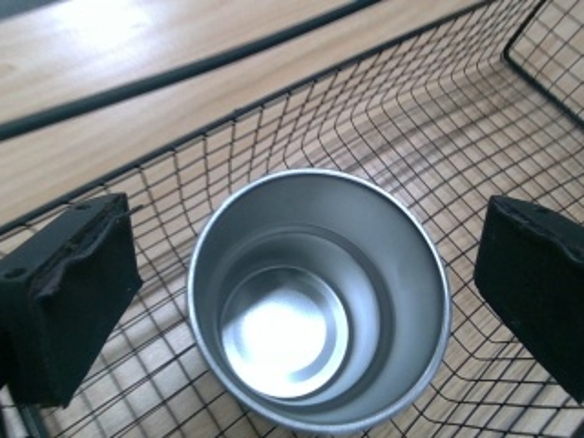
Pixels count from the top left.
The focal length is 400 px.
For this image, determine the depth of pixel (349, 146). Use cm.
24.6 cm.
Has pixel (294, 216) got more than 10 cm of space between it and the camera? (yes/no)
Yes.
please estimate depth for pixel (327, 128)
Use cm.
25.1 cm.
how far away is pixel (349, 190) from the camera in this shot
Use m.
0.138 m.
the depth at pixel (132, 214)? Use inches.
8.3 in.
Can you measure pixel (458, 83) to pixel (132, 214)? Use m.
0.235 m.
